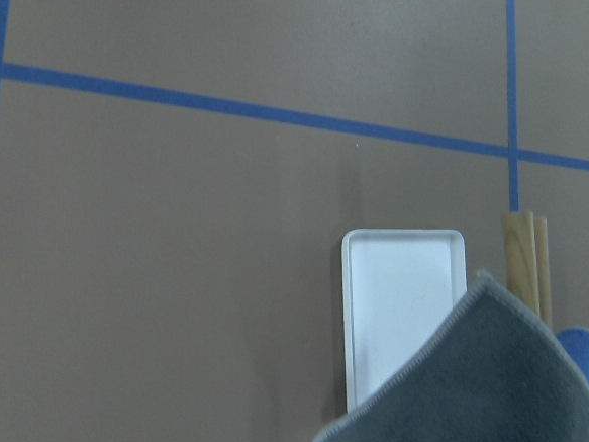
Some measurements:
<question>Depth-wise, which is further back, the surface at 46,364 or the surface at 374,98?
[A] the surface at 46,364
[B] the surface at 374,98</question>
<answer>[B]</answer>
<question>Estimate the true distance between the surface at 182,27 and the surface at 46,364.
[A] 15.1 inches
[B] 25.0 inches
[C] 9.1 inches</question>
<answer>[C]</answer>
<question>What's the z-distance of the surface at 253,97 from the camera?
[A] 22.5 inches
[B] 13.1 inches</question>
<answer>[B]</answer>
<question>How far away does the surface at 149,363 sit from the point where this was shot?
[A] 11.5 inches
[B] 7.8 inches
[C] 17.1 inches</question>
<answer>[A]</answer>
<question>Distance of the surface at 103,77 from the lens?
[A] 11.7 inches
[B] 3.3 inches
[C] 22.2 inches
[D] 6.2 inches</question>
<answer>[A]</answer>
<question>Please determine how far apart the surface at 313,385 and the surface at 374,98 are.
[A] 14.7 inches
[B] 5.2 inches
[C] 24.7 inches
[D] 8.7 inches</question>
<answer>[D]</answer>
<question>Tell me the distance between the camera and the surface at 313,385.
[A] 2.8 inches
[B] 6.1 inches
[C] 13.1 inches
[D] 28.0 inches</question>
<answer>[C]</answer>
<question>Give me the direct distance from the surface at 253,97 to the surface at 103,77.
[A] 18.7 inches
[B] 6.6 inches
[C] 3.9 inches
[D] 11.1 inches</question>
<answer>[C]</answer>
